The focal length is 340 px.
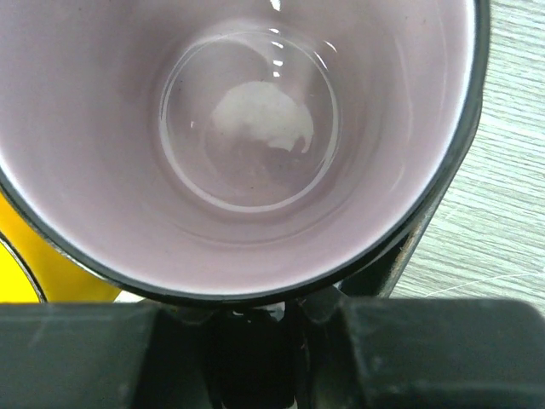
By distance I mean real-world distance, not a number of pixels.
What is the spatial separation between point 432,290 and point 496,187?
0.191 feet

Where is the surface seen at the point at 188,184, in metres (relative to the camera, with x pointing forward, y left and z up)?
(0.141, 0.033, 0.010)

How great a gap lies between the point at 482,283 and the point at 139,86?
176mm

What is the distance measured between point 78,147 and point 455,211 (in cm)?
15.1

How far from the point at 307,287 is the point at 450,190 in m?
0.11

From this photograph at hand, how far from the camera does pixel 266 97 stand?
143 millimetres

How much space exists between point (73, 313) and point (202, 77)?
124 mm

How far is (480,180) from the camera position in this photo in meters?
0.14

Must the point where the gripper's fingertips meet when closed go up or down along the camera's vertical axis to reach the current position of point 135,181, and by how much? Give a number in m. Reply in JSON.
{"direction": "up", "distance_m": 0.027}

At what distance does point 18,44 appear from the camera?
69 mm

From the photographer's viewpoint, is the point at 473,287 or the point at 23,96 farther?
the point at 473,287

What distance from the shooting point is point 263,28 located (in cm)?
13.2

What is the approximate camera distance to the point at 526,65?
4.98 inches

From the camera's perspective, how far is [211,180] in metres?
0.14

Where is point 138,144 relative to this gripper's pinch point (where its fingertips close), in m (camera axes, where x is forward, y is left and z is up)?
(-0.034, 0.043, 0.040)

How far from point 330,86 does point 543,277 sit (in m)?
0.14

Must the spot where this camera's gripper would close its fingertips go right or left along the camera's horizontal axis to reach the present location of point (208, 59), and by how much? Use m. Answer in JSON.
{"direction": "left", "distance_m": 0.022}

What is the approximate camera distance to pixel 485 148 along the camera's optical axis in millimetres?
140

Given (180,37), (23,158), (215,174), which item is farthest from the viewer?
(215,174)

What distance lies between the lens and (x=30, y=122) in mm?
74

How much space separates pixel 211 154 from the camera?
14.4 cm

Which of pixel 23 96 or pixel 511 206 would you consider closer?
pixel 23 96

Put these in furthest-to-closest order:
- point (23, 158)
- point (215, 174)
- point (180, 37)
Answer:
point (215, 174) > point (180, 37) > point (23, 158)

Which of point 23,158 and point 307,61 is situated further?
point 307,61

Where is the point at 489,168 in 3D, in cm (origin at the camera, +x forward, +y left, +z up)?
(14.2, -9.5, 1.7)

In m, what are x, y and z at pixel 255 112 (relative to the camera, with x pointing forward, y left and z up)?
(0.144, 0.005, 0.041)

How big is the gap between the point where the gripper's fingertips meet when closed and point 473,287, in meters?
0.11
